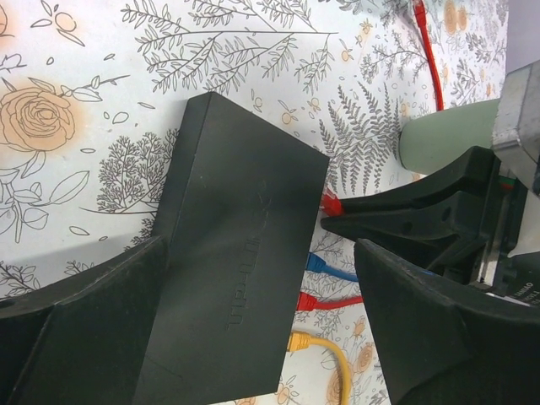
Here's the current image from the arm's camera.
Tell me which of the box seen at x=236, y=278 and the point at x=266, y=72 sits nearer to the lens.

The box seen at x=236, y=278.

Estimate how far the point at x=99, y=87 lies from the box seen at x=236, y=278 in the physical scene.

About 0.117 m.

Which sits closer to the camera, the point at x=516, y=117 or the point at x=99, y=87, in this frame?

The point at x=516, y=117.

